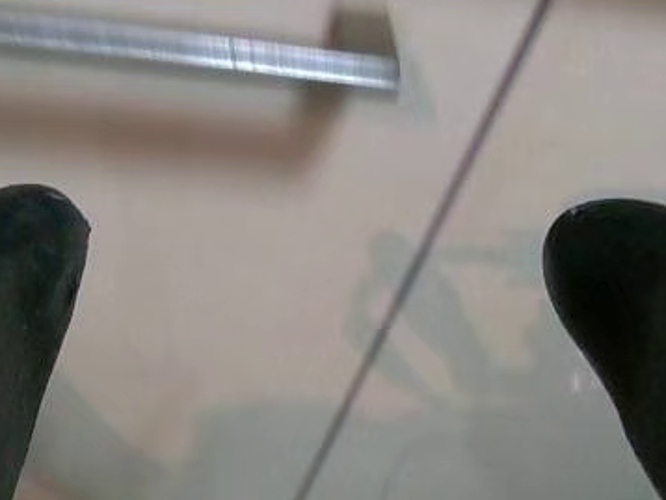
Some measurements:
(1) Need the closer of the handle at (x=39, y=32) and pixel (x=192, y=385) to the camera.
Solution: The handle at (x=39, y=32)
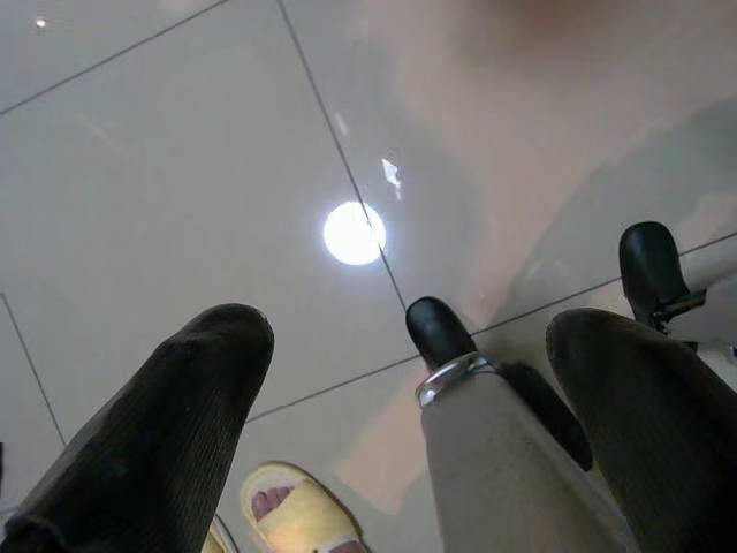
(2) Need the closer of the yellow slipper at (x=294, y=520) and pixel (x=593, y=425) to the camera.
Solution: Pixel (x=593, y=425)
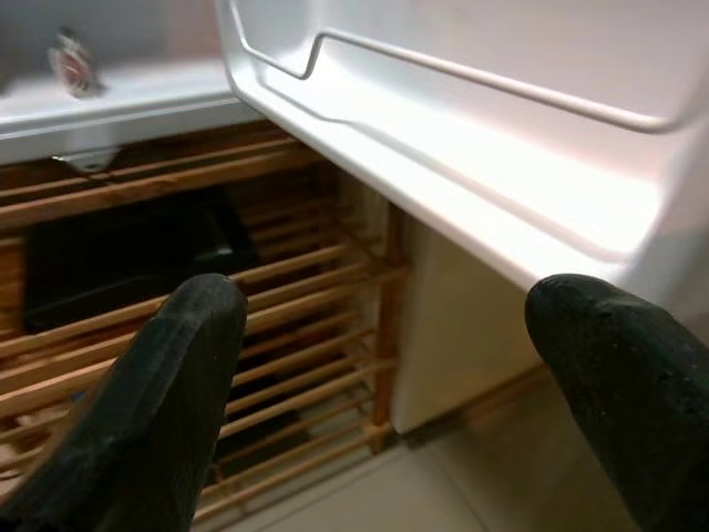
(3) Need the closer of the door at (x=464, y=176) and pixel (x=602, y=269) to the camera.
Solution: Pixel (x=602, y=269)
